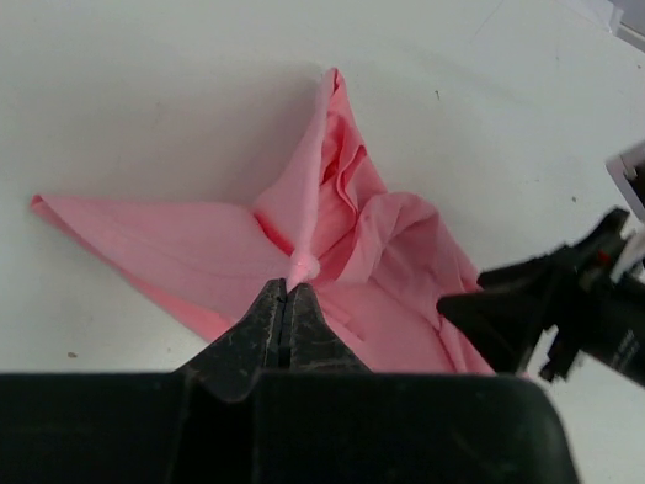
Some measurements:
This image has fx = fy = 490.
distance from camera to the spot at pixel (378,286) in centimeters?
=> 45.7
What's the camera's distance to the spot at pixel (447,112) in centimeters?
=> 49.5
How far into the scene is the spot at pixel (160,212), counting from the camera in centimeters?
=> 38.4
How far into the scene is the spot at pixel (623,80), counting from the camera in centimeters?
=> 59.2
